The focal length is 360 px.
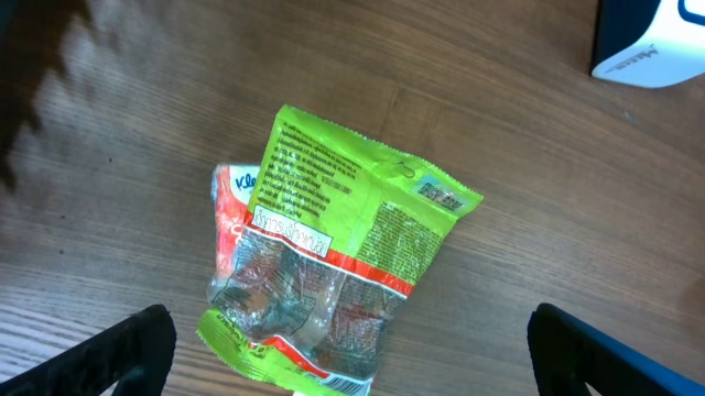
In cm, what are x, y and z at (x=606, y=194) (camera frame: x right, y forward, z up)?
(22.6, 31.7, 0.4)

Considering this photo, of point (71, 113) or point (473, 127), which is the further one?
point (473, 127)

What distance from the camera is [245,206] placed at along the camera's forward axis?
217 millimetres

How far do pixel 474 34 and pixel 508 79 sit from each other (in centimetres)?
4.6

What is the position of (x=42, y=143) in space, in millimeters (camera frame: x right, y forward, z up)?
(-193, 219, 34)

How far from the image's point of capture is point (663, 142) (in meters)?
0.33

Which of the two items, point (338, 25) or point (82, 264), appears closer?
point (82, 264)

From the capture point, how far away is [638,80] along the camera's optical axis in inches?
12.08

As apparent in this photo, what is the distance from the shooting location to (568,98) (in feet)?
1.00

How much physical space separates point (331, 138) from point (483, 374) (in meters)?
0.23

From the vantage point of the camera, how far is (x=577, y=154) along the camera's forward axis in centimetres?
30.9

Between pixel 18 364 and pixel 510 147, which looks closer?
pixel 18 364

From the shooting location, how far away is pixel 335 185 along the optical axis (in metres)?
0.20

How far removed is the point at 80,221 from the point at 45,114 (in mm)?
69

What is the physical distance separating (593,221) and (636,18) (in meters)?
0.16

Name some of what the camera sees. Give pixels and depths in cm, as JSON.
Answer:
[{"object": "red-and-white packet", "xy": [229, 215], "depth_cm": 21.7}]

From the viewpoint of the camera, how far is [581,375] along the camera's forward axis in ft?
0.25

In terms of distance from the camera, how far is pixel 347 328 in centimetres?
22.3
